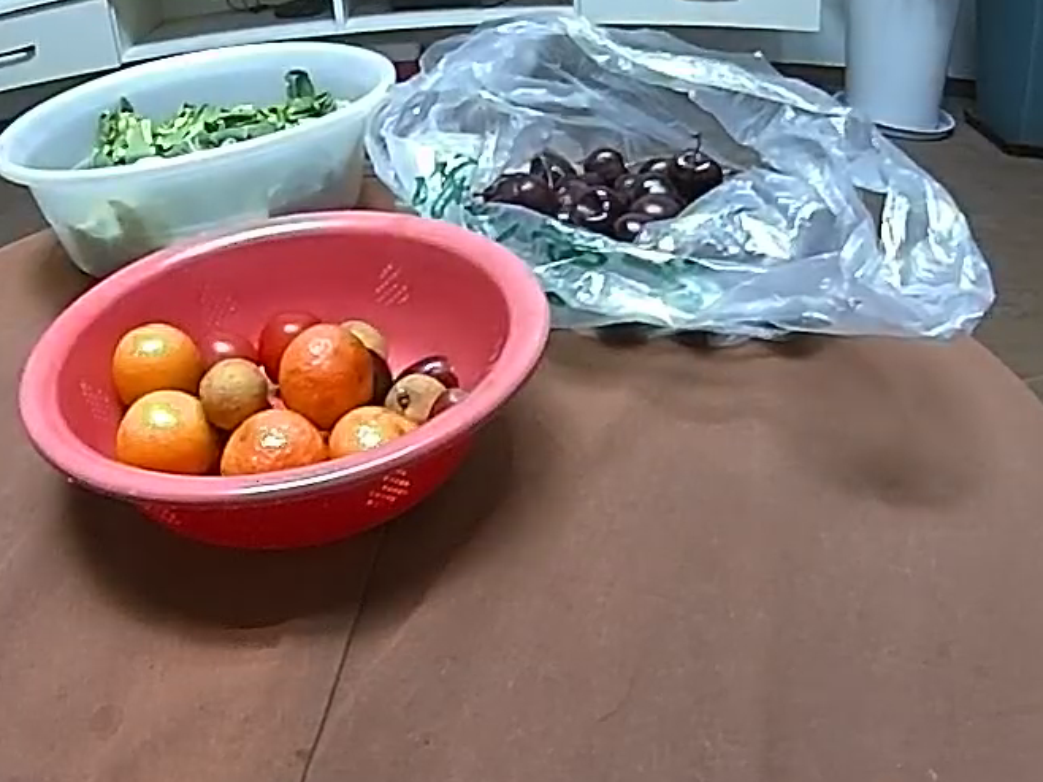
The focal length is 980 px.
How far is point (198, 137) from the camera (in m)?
0.50
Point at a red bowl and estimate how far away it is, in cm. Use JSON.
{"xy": [435, 286], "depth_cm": 39.8}
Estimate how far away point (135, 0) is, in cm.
188.3
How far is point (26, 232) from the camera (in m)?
1.82
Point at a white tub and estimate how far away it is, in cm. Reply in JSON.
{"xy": [108, 214], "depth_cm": 45.6}
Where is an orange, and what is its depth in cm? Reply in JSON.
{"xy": [170, 437], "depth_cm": 34.8}
